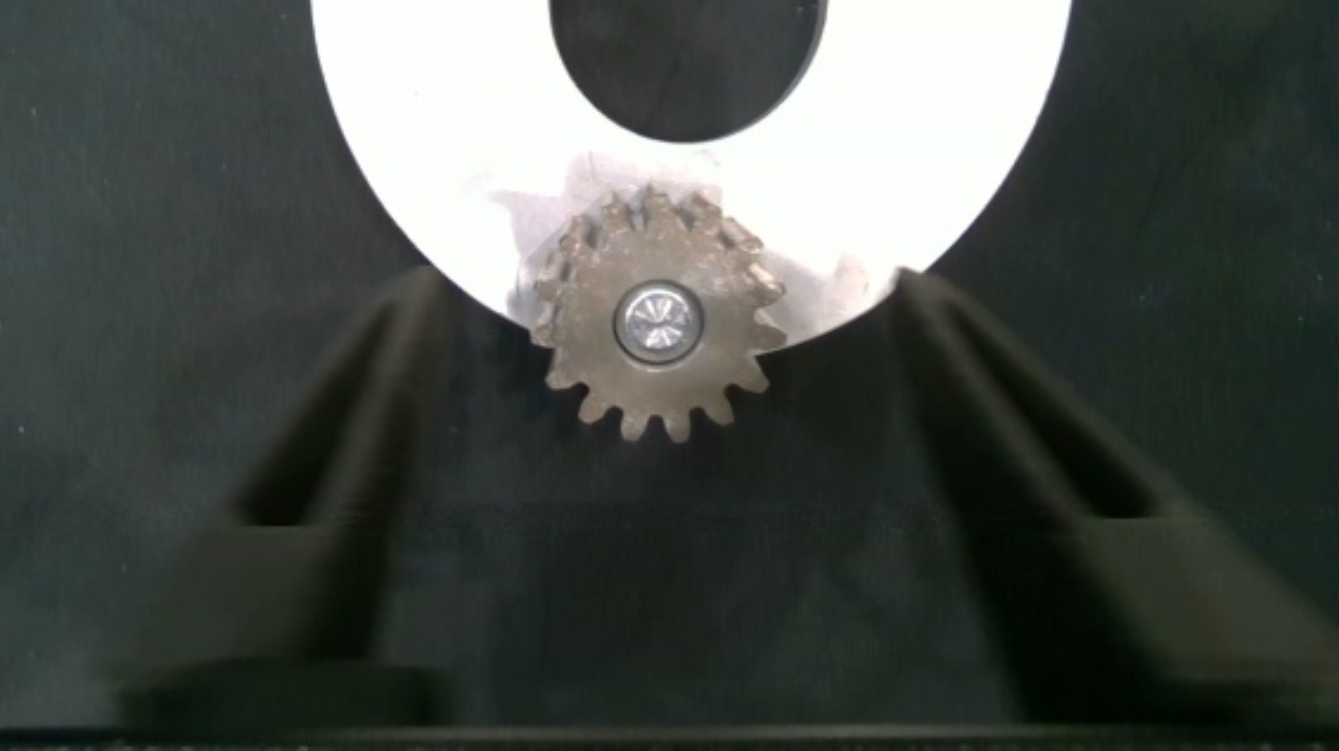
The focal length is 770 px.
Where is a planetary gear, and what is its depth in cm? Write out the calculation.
Location: (655, 339)
Edges: (653, 419), (664, 192)
Size in pixels = √((664 - 653)² + (419 - 192)²) = 227 px
True size ≈ 3.6 cm
Depth = focal length · true size / size in pixels = 770 · 3.6 / 227 = 12.2 cm
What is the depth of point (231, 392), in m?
0.170
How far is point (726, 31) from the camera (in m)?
0.146
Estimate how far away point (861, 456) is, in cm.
17.0
